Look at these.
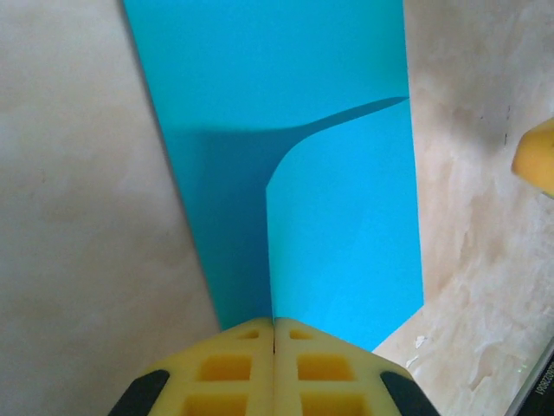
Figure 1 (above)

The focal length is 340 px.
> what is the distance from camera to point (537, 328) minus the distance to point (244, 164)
18.8 cm
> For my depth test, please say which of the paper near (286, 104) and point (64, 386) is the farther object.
the paper near (286, 104)
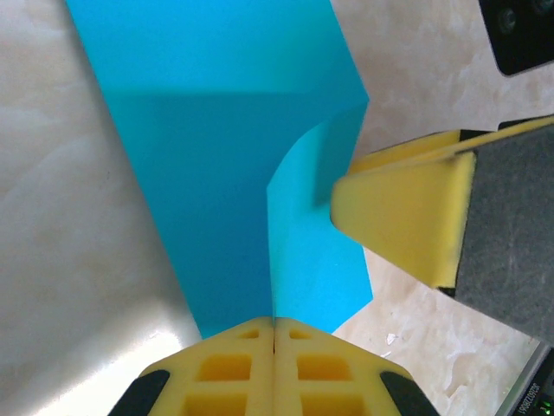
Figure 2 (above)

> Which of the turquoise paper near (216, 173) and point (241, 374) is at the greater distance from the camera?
the turquoise paper near (216, 173)
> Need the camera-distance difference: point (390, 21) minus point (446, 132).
3.7 cm
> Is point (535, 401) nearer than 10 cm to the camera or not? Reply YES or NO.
NO
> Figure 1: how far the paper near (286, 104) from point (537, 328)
31.2 cm
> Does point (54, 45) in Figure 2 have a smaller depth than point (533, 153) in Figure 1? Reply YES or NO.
YES
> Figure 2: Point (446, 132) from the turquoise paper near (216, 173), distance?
9.8 cm
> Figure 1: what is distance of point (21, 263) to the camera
6.5 cm
